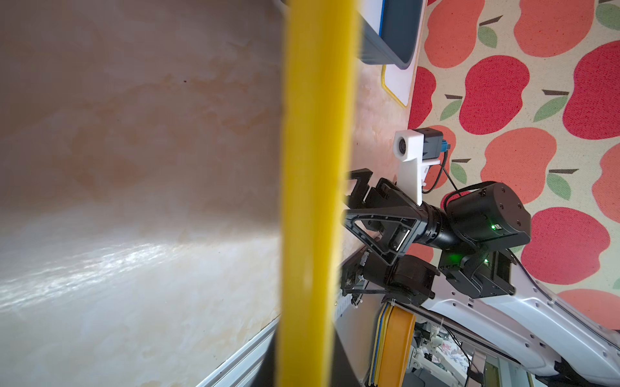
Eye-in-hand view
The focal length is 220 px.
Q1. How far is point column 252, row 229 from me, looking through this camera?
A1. 0.232 m, roughly.

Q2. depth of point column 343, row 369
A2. The camera is 0.061 m from point column 343, row 369.

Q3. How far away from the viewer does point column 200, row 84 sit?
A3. About 0.166 m.

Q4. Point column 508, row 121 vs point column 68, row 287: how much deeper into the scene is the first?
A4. Point column 508, row 121 is farther by 0.434 m.

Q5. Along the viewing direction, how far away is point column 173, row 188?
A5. Its depth is about 0.164 m.

